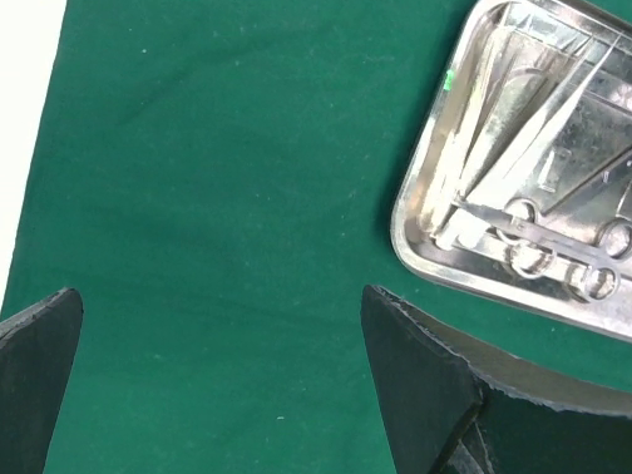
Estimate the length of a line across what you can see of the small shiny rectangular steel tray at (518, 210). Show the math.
Actual size ≈ 16.9 cm
Edges: (509, 303), (599, 10)
Apparent size = √((599 − 509)² + (303 − 10)²) = 307 px
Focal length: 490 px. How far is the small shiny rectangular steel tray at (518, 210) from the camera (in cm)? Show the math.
Distance from the camera = focal length × actual size ÷ apparent size = 490 × 16.9 ÷ 307 = 27.0 cm
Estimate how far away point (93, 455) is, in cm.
26.7
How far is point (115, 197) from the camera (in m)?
0.240
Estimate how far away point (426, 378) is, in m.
0.096
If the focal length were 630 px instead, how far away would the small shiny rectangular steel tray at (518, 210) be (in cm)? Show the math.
Distance from the camera = focal length × actual size ÷ apparent size = 630 × 16.9 ÷ 307 = 34.7 cm
